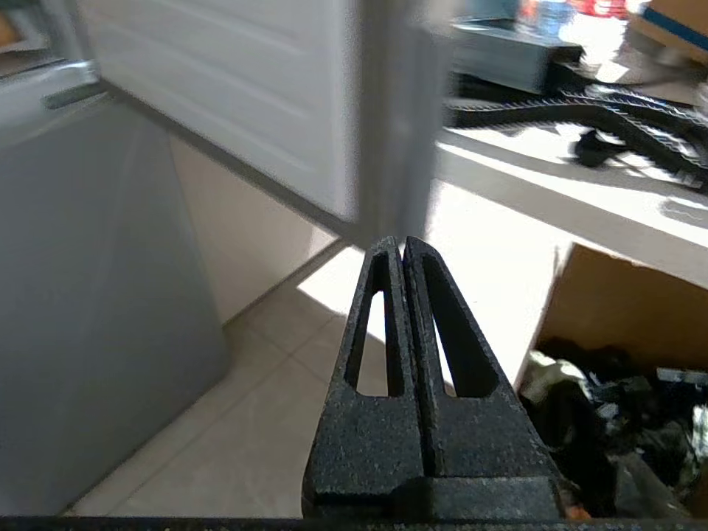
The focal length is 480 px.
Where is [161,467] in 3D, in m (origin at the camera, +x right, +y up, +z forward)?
(-0.419, -0.440, 1.045)

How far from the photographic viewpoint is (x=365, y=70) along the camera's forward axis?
1.169 ft

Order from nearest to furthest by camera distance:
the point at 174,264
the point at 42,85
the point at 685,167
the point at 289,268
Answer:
the point at 685,167 → the point at 42,85 → the point at 174,264 → the point at 289,268

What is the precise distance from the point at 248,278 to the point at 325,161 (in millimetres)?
831

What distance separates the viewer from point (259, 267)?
1235 millimetres

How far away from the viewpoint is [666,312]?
0.960 meters

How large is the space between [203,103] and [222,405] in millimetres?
821

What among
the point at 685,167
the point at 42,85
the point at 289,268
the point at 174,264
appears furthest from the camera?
the point at 289,268

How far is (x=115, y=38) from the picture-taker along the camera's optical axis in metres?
0.581

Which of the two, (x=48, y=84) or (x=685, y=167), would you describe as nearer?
(x=685, y=167)

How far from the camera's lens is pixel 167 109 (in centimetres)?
58.1

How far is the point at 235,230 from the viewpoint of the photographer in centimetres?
111.5

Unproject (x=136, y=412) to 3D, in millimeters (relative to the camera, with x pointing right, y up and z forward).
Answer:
(-455, -307, 1005)

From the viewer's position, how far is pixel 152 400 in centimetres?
102.5

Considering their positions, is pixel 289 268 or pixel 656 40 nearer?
pixel 656 40

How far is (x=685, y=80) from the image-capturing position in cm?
60.2

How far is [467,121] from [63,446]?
91.1 centimetres

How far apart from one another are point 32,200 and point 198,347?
494mm

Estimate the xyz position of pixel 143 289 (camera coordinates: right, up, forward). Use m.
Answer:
(-0.387, -0.043, 0.883)

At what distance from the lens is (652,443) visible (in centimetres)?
96.5

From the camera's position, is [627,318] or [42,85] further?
[627,318]

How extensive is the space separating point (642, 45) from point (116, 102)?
2.443 feet

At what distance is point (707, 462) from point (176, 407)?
3.641 feet
